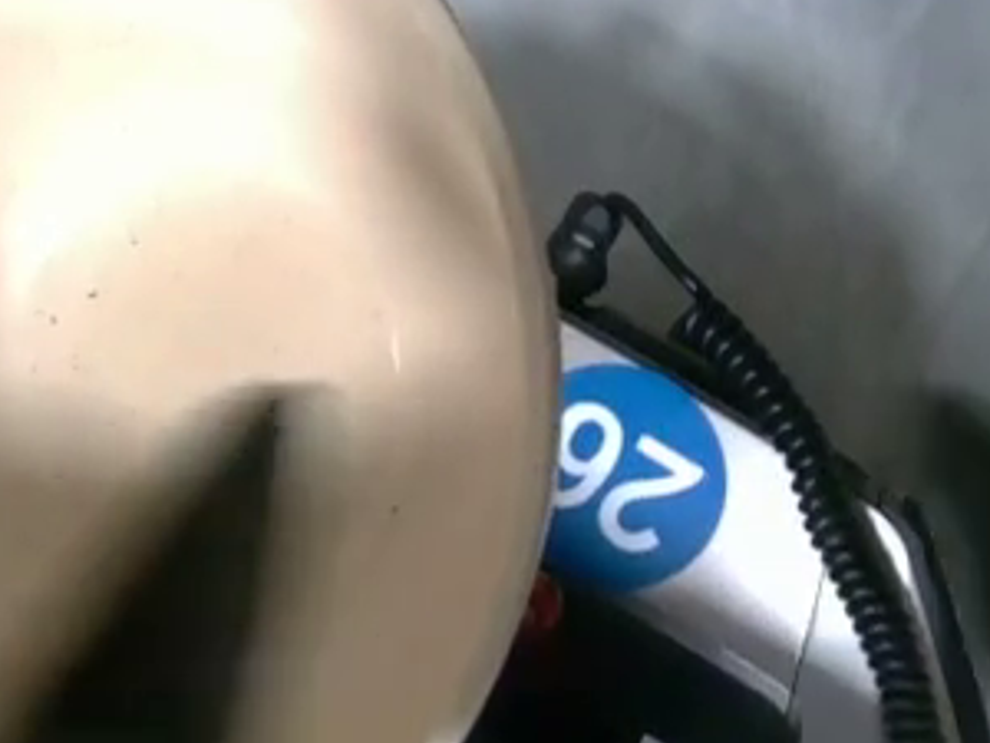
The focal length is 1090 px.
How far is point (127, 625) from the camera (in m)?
0.158
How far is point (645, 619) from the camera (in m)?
0.490
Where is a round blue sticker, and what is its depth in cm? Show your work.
Position in the image: (645, 470)
Opposite edges: (627, 589), (653, 373)
Size in the image = √((653 − 627)² + (589 − 373)²) = 218 px
Actual size ≈ 9.8 cm
Distance from the camera = focal length × actual size ÷ size in the image = 1090 × 9.8 ÷ 218 = 49.0 cm
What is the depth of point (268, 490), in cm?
15.8
